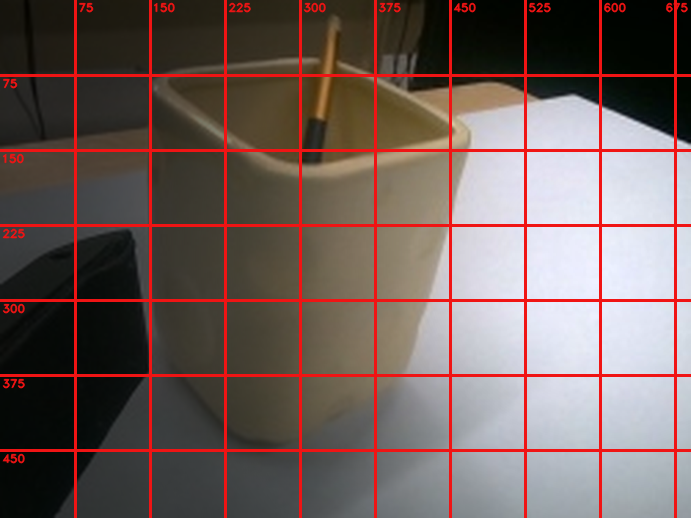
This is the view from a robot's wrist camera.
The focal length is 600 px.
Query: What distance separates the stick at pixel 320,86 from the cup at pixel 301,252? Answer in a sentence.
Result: Measured in 3D, the distance from the stick at pixel 320,86 to the cup at pixel 301,252 is 0.09 m.
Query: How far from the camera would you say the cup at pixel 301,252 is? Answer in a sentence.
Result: From the viewpoint of this photo, the cup at pixel 301,252 is 0.16 m away.
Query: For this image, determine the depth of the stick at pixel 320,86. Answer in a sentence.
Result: Along the camera's viewing axis, the stick at pixel 320,86 is 0.22 m out.
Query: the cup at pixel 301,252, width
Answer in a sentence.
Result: Width-wise, the cup at pixel 301,252 comes in at 0.10 m.
